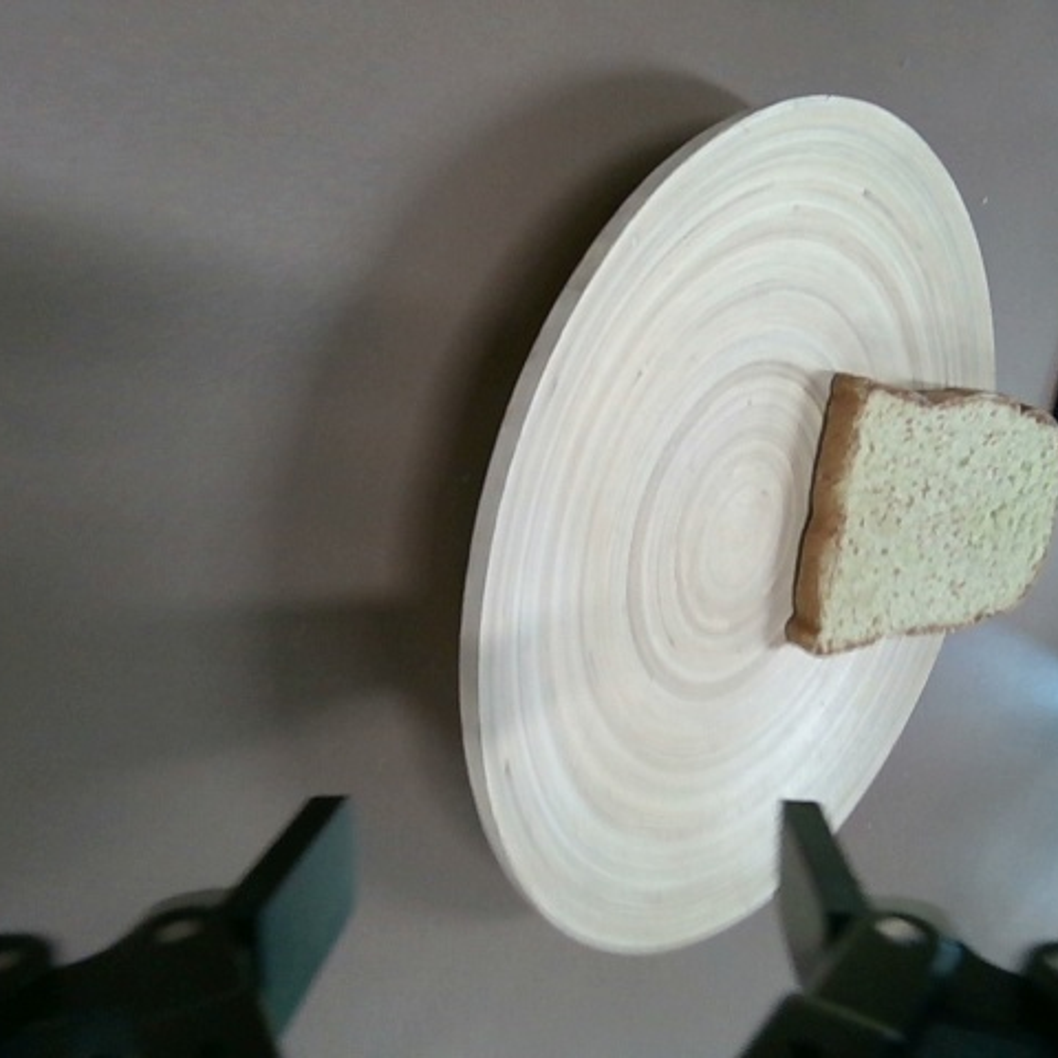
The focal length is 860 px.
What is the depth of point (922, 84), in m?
0.376
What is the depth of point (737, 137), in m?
0.235
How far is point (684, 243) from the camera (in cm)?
24.5
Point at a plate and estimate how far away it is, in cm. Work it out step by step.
Location: (653, 596)
Opposite edges: (634, 954), (806, 98)
Span in pixels = √((806 − 634)² + (954 − 98)²) = 873 px
True span ≈ 28.6 cm
Depth = focal length × true span ÷ span in pixels = 860 × 28.6 ÷ 873 = 28.2 cm
